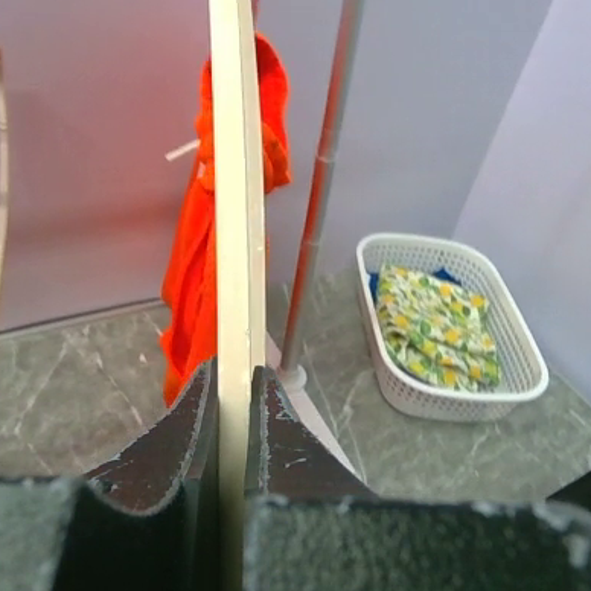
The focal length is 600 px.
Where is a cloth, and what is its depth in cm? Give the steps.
Pixel: (437, 338)
Endpoints: (378, 318), (495, 341)
Size in pixels = √((495 − 378)² + (341 − 318)²) = 119 px
Real size ≈ 17.9 cm
Depth = focal length × real size ÷ size in pixels = 600 × 17.9 ÷ 119 = 90.3 cm
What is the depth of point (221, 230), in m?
0.12
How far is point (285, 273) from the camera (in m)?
1.02
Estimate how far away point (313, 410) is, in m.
0.79
